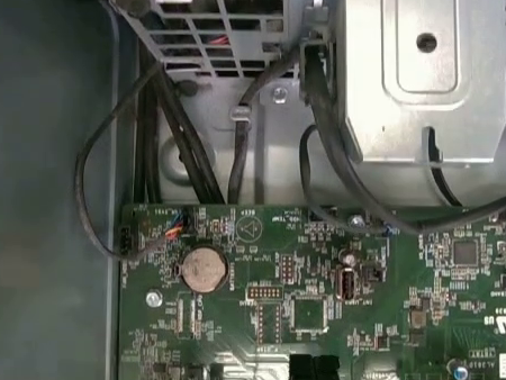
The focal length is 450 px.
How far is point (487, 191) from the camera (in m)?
0.226
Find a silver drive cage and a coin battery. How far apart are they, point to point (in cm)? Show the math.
Silver drive cage: pixel (426, 39), depth ≈ 13.4 cm
Coin battery: pixel (202, 268), depth ≈ 20.3 cm
Gap in the image plane ≈ 11.3 cm
Depth gap = 20.3 - 13.4 = 6.9 cm
Straight-line distance = sqrt(gap in the image plane^2 + depth gap^2) = sqrt(11.3^2 + 6.9^2) = 13.2 cm
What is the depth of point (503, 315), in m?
0.209
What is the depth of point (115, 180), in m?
0.206
